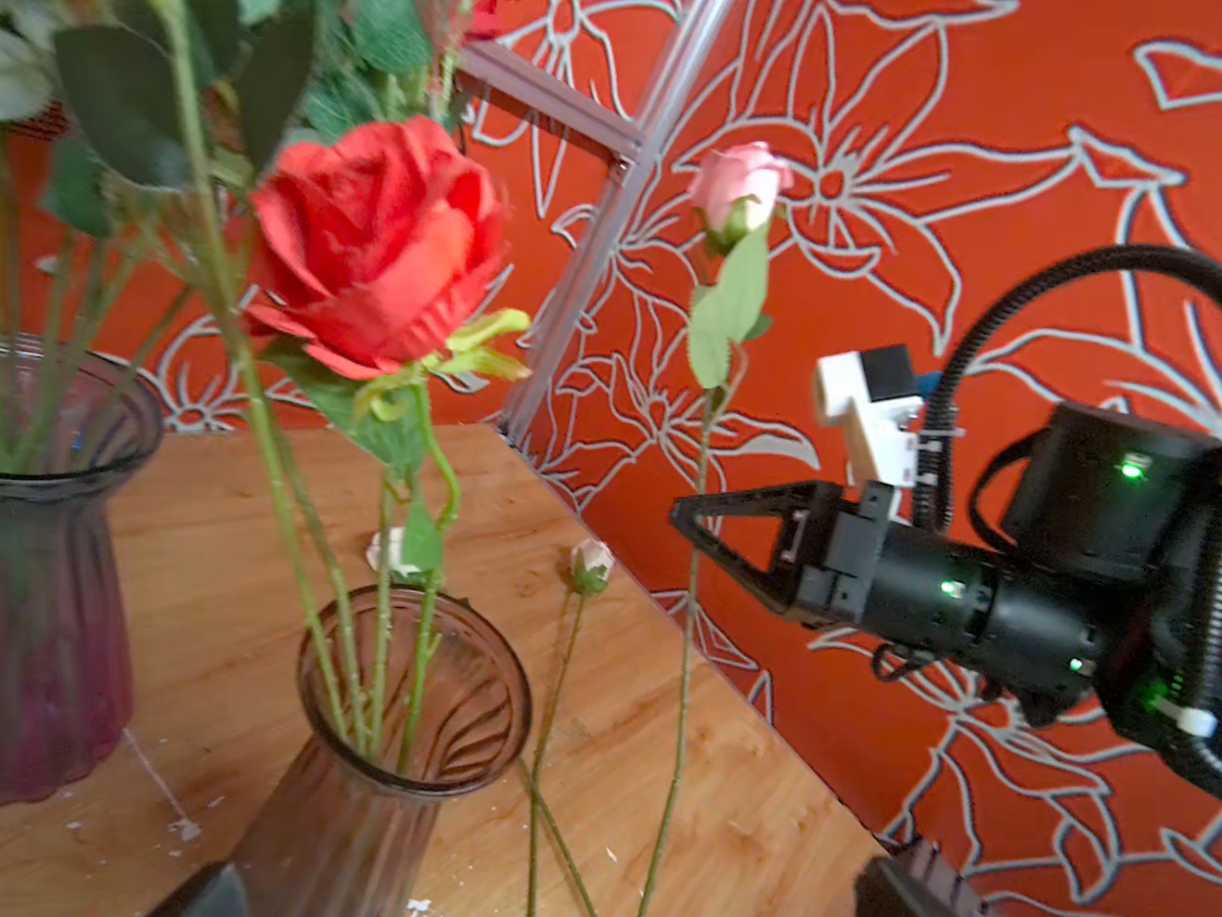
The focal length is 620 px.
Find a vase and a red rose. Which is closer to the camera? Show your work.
Vase: pixel (330, 851), depth ≈ 26.8 cm
Red rose: pixel (379, 213), depth ≈ 14.6 cm
Compare the depths: 14.6 < 26.8
Answer: red rose
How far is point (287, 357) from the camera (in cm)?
17.4
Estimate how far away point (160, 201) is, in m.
0.178
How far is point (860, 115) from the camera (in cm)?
63.2
